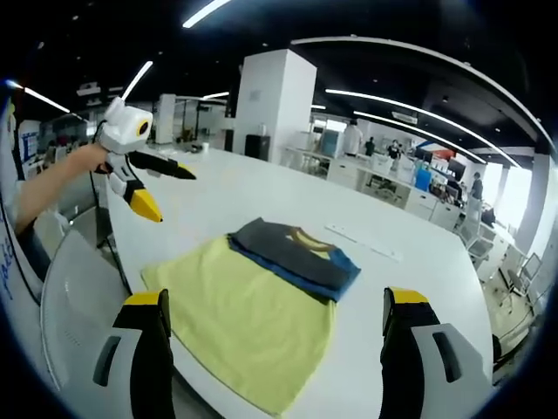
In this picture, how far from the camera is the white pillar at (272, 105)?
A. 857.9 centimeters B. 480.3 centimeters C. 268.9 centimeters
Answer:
C.
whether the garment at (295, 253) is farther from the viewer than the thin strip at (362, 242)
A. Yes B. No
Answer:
B.
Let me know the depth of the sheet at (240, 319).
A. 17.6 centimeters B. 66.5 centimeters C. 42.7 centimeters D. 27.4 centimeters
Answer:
D.
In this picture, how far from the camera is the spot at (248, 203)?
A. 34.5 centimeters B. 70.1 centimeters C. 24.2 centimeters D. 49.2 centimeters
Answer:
B.
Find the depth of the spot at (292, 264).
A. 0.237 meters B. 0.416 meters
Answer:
B.
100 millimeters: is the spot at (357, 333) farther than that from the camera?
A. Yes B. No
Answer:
A.
